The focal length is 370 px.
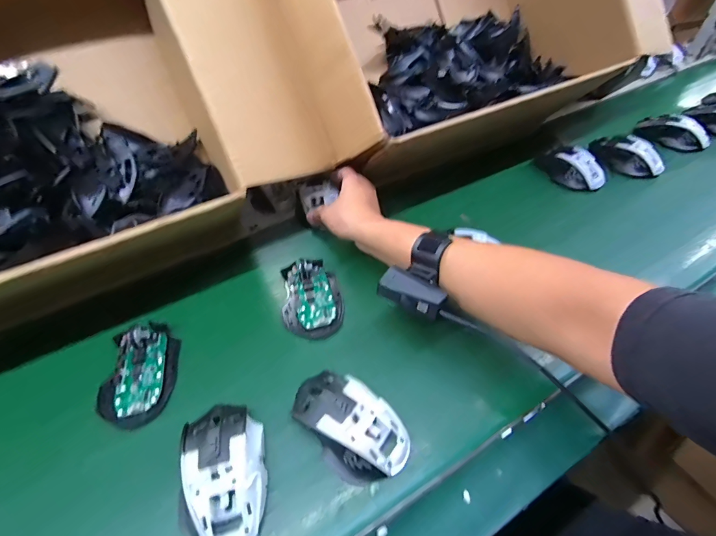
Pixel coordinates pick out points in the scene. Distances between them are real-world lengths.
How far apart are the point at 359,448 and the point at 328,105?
436 millimetres

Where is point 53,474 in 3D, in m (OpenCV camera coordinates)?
(-0.327, 0.223, 0.396)

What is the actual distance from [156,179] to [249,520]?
0.415m

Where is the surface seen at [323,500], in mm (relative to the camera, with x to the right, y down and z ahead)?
(-29, 197, 311)

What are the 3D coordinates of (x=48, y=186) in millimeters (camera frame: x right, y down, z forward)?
(-379, -100, 452)

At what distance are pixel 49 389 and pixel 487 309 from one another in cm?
50.0

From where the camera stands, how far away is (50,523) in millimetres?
374

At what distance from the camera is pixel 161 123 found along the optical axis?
550 mm

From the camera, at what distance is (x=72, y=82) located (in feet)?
1.651

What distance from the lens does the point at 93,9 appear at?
62.4cm

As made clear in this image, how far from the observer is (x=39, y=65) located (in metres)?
0.492

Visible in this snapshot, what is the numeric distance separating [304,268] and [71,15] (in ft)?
1.990

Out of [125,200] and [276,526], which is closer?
[276,526]

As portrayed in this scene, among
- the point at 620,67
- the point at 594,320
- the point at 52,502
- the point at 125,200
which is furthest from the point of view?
the point at 620,67

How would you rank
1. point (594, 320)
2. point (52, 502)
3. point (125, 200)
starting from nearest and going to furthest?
point (594, 320), point (52, 502), point (125, 200)

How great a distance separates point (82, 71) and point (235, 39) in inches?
9.64

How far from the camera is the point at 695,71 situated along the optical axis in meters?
1.043

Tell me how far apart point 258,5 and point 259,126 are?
0.541 ft

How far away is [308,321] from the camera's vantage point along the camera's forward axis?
1.399ft

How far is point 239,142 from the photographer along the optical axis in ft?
1.333

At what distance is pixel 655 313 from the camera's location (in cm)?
24.9

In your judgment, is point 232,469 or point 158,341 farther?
point 158,341

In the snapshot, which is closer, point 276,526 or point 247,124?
point 276,526
